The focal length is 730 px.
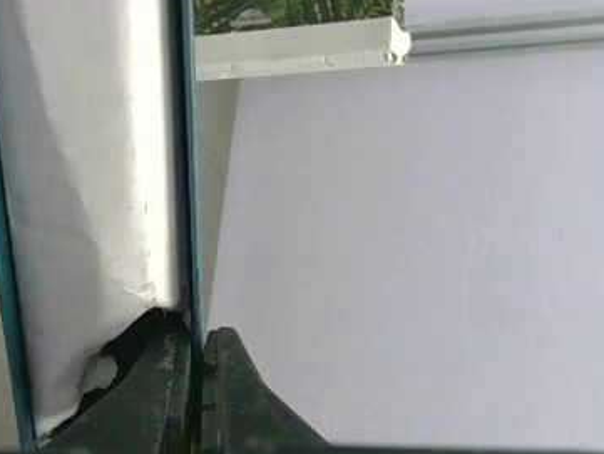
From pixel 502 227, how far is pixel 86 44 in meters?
0.686

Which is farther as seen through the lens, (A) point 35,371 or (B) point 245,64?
(B) point 245,64

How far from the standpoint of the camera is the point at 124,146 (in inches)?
4.30

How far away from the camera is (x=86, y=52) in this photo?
0.338 ft

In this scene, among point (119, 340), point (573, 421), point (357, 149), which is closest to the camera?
point (119, 340)

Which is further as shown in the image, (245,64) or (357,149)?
(357,149)

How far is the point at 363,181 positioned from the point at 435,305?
0.156m

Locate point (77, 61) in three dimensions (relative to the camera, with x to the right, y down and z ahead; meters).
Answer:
(-0.033, -0.024, 0.103)

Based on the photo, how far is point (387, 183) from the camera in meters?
0.794

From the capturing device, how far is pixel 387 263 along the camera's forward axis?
0.764 metres

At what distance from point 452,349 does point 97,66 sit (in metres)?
0.655

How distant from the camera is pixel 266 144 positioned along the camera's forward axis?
2.765ft

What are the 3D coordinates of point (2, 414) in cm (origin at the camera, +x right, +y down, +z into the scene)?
(-19.1, 12.0, 43.6)

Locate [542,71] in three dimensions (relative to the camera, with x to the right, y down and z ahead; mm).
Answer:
(246, -160, 797)

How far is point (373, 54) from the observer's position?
42.1 centimetres

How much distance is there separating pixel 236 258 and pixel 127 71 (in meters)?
0.701

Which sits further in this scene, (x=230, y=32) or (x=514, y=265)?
(x=514, y=265)

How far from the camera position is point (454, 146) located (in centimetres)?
79.1

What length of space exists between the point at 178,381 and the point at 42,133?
43 millimetres

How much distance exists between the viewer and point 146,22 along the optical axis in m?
0.105

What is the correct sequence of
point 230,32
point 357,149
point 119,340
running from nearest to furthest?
point 119,340, point 230,32, point 357,149

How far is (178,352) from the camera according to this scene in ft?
0.394

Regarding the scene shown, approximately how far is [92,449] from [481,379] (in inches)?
26.13
